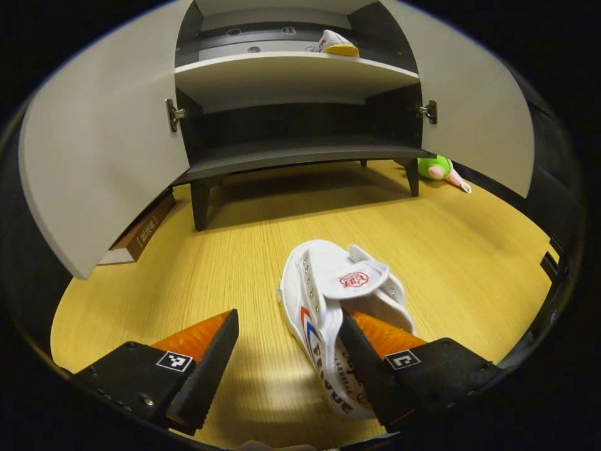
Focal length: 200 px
- Identify the one closer to the camera: the point at (349, 95) or the floor at pixel (257, 280).
- The floor at pixel (257, 280) is closer to the camera.
- From where this photo was taken, how far away is the point at (351, 133)?
- Maybe 48.5 centimeters.
- which of the point at (227, 301) and the point at (321, 100) does the camera see from farther away
- The point at (321, 100) sits farther back.
- Tell me how far into the scene the point at (195, 195) sits, measured from the camera.
- 29.4 centimeters, roughly.
- For this image, determine the depth of the point at (415, 252).
- Depth: 23.9 centimeters.
